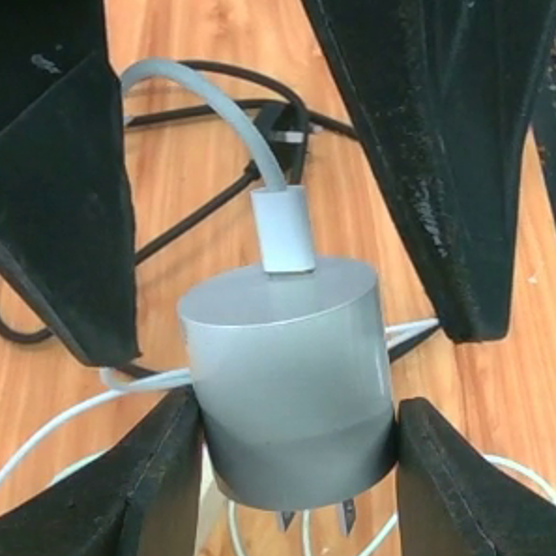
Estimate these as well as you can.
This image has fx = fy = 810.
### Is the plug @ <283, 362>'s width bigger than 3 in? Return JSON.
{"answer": false}

